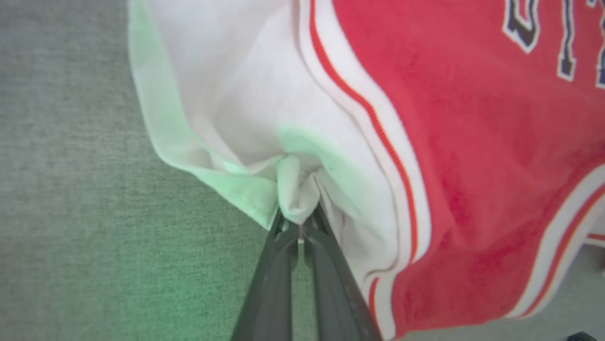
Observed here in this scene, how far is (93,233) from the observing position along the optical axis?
0.246 ft

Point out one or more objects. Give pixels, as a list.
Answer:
- white sleeve [227,118]

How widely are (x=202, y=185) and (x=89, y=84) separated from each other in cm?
4.7

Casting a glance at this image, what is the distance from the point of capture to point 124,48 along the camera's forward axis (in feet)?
0.230

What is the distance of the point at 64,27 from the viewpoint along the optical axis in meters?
0.066

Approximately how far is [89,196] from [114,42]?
0.050 meters

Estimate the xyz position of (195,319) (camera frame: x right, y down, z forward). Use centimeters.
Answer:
(-4.1, 6.0, 8.6)

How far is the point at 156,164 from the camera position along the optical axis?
0.076m

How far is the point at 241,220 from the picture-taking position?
0.085 meters

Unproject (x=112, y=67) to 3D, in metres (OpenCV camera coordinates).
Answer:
(-0.060, -0.030, 0.070)

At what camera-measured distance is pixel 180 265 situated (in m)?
0.082

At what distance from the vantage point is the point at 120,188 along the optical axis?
75 mm

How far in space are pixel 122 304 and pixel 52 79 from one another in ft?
0.260

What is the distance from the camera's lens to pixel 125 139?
0.073m

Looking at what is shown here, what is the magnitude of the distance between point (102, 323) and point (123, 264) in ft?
0.087
